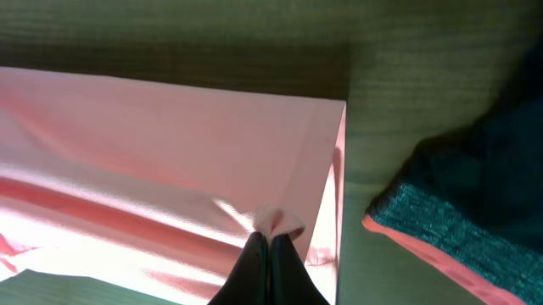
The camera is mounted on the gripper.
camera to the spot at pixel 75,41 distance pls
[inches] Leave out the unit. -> 8.4
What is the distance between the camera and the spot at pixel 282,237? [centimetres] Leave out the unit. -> 8.6
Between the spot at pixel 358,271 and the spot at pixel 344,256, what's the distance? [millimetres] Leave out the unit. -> 19
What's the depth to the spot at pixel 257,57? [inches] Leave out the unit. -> 7.6
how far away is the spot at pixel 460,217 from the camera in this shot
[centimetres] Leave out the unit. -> 19.0
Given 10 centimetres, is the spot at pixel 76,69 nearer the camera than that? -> no
